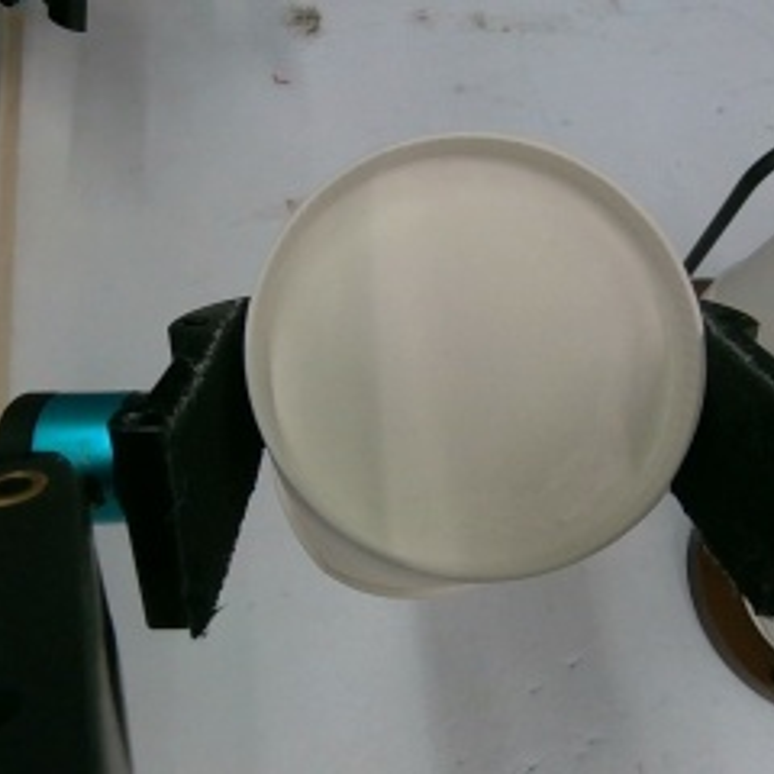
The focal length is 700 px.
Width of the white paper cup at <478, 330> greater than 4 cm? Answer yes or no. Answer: Yes
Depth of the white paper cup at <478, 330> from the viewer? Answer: 10.0 cm
